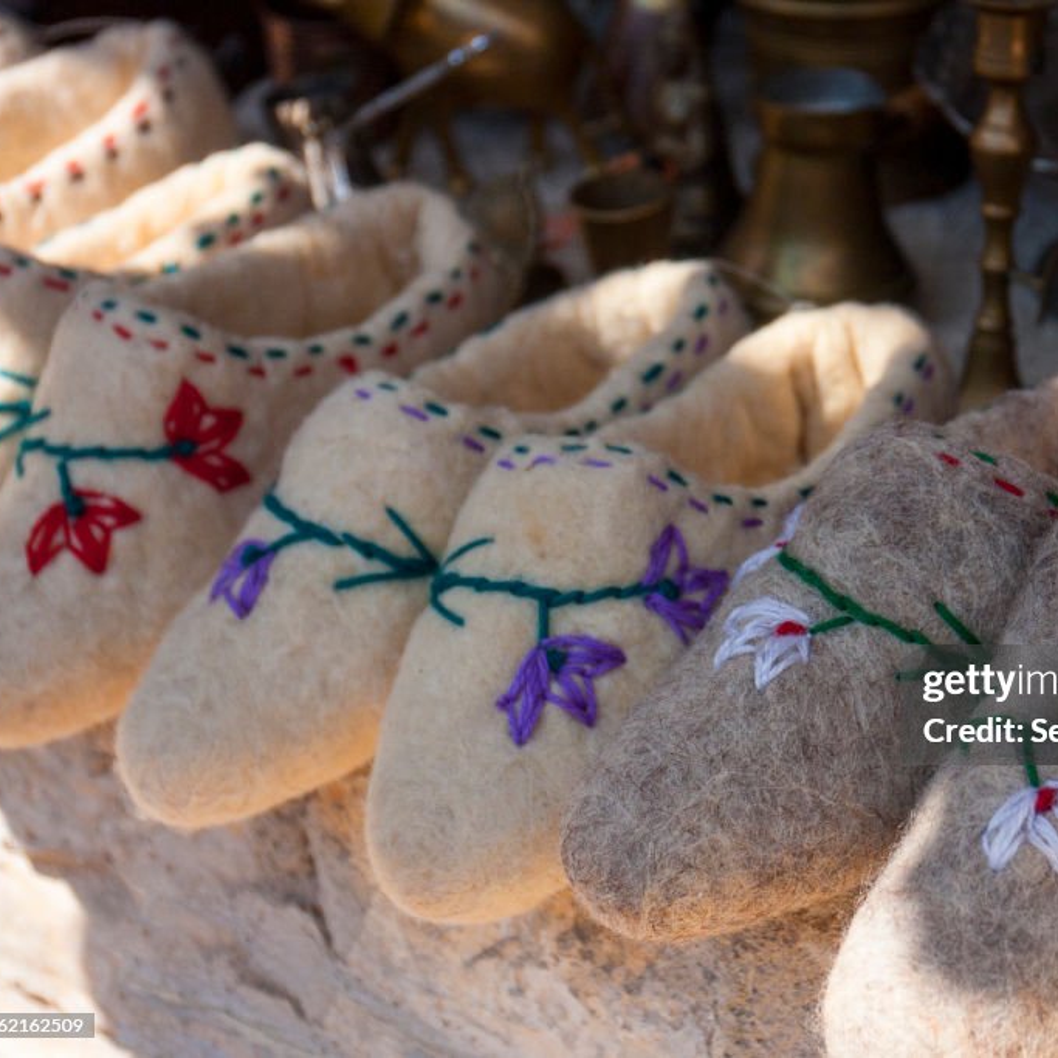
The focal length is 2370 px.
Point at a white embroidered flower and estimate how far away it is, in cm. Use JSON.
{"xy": [1047, 824], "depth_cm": 60.9}
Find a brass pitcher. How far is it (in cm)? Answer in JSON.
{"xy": [818, 194], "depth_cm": 107.1}
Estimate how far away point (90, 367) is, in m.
0.82
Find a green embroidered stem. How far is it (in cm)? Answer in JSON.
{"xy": [533, 590], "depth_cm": 72.7}
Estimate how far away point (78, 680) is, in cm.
80.2
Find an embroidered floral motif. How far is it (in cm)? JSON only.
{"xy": [584, 656], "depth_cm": 71.8}
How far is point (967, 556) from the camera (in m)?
0.67
